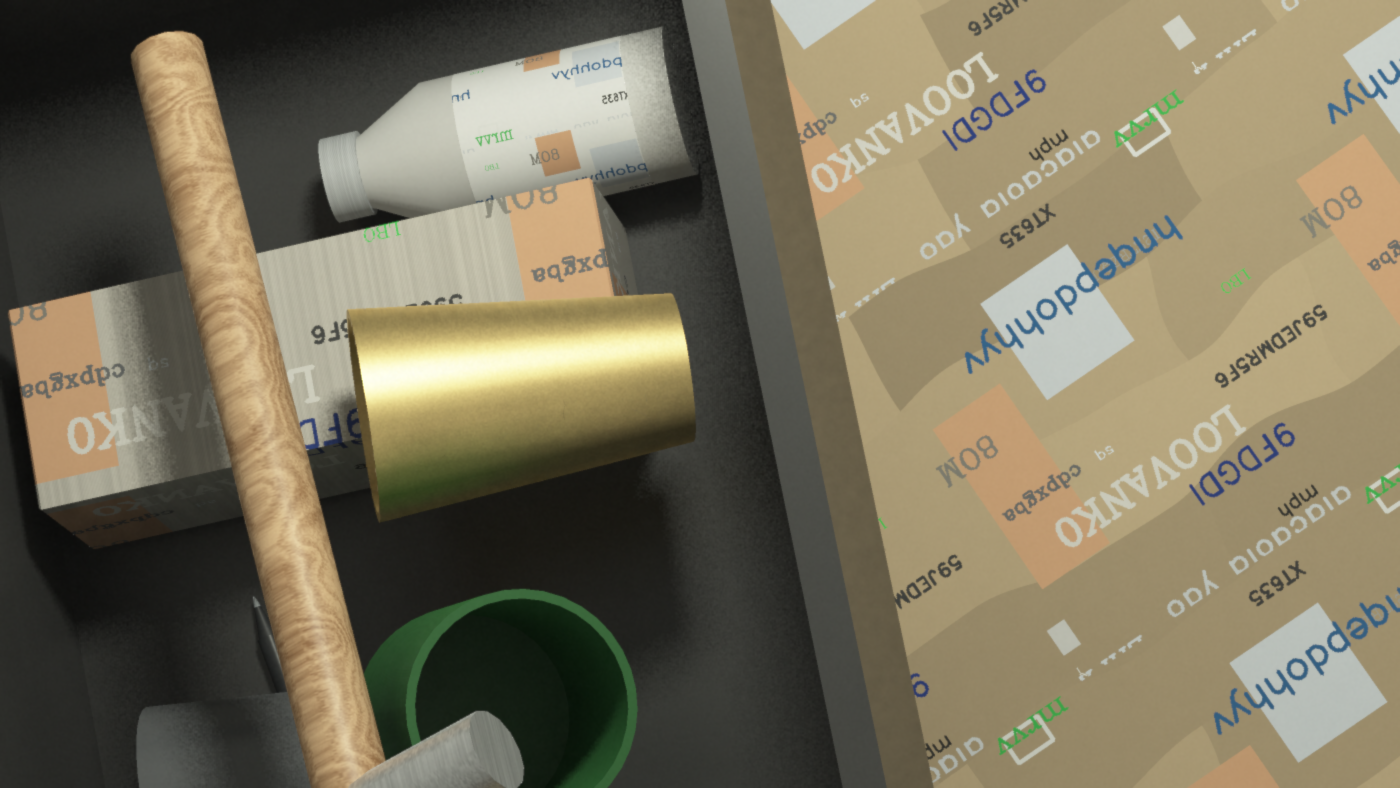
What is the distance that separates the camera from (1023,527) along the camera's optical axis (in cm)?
194.0

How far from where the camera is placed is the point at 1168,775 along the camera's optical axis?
1919mm

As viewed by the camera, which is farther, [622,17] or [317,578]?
[622,17]

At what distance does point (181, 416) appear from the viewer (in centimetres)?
191.3

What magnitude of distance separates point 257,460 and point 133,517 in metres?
0.155

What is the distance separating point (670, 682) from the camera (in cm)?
194.6

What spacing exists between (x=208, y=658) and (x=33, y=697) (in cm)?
9.3

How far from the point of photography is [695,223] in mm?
1971

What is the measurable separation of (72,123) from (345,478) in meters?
0.174

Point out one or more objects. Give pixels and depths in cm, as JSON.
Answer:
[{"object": "cup", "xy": [513, 393], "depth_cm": 182.9}]

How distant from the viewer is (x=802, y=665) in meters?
1.940

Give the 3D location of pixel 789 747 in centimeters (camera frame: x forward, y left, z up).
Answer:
(193.7, -3.1, -12.2)

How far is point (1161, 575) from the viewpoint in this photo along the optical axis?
75.99 inches

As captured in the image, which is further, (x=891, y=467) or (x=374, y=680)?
(x=891, y=467)

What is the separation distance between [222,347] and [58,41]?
234 millimetres

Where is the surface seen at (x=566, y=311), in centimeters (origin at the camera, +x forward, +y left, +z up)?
(184.6, 4.4, 2.7)

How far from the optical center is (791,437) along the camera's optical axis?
1783 mm
